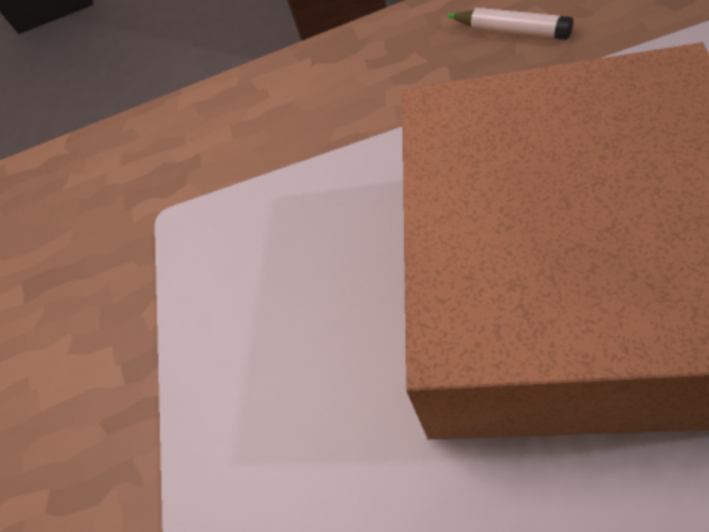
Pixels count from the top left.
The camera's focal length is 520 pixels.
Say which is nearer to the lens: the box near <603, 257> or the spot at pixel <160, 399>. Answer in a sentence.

Between the box near <603, 257> and the spot at pixel <160, 399>, the lens is nearest to the box near <603, 257>.

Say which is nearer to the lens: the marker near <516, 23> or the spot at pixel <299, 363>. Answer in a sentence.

Between the marker near <516, 23> and the spot at pixel <299, 363>, the lens is nearest to the spot at pixel <299, 363>.

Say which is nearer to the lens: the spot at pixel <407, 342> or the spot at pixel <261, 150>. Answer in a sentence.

Between the spot at pixel <407, 342> and the spot at pixel <261, 150>, the lens is nearest to the spot at pixel <407, 342>.

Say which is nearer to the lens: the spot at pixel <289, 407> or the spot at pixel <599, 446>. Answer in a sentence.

Between the spot at pixel <289, 407> and the spot at pixel <599, 446>, the lens is nearest to the spot at pixel <599, 446>.

